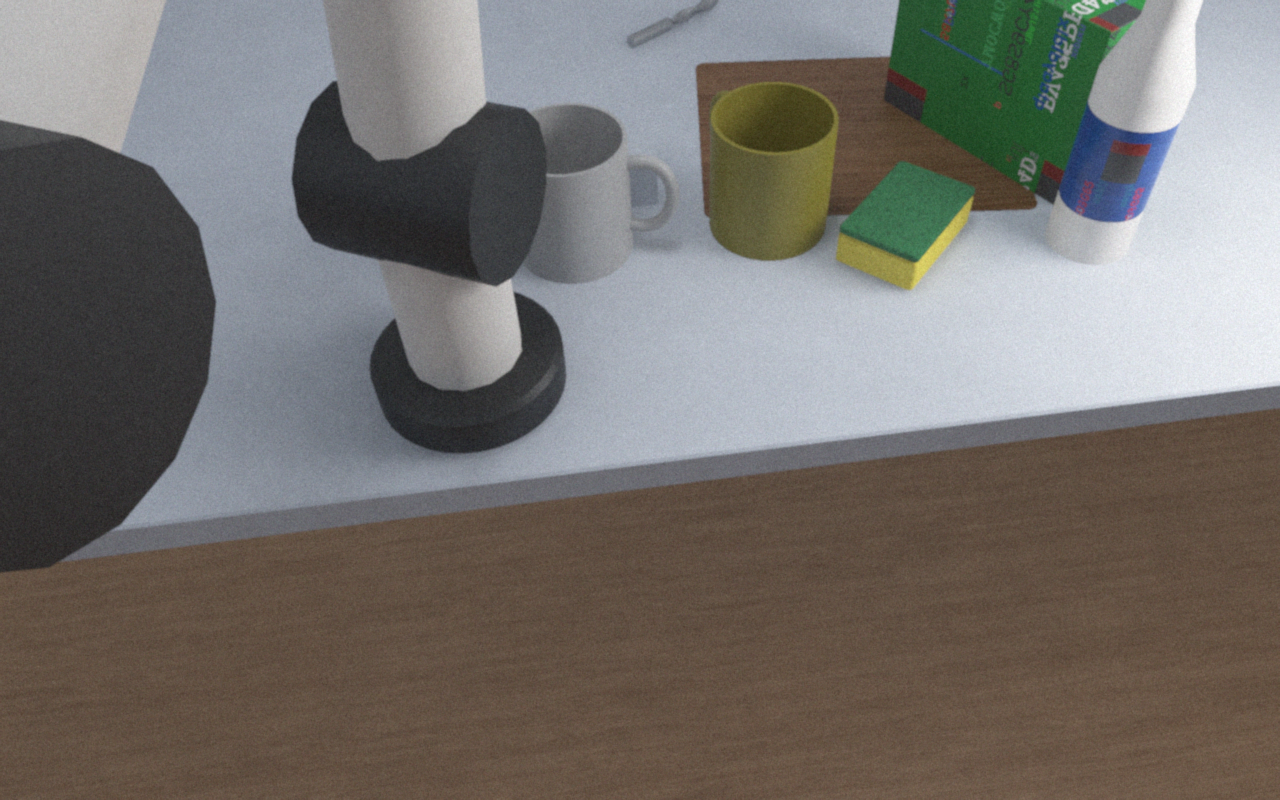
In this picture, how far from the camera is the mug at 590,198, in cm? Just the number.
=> 72
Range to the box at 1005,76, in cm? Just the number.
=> 79
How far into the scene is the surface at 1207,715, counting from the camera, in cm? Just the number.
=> 135
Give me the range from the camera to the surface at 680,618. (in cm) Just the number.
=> 147
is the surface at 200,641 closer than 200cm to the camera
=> Yes
